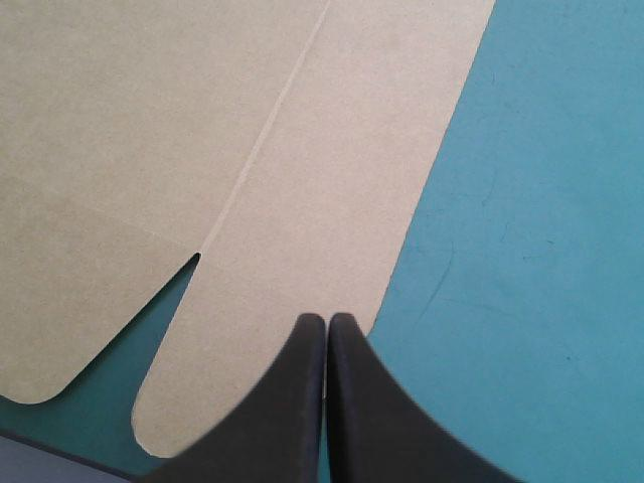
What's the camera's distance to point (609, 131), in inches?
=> 12.1 inches
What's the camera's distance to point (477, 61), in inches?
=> 12.4 inches
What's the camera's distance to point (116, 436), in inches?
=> 9.5 inches
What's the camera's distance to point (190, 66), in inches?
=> 11.8 inches
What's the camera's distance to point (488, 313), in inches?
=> 10.6 inches
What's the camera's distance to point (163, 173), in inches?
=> 11.0 inches
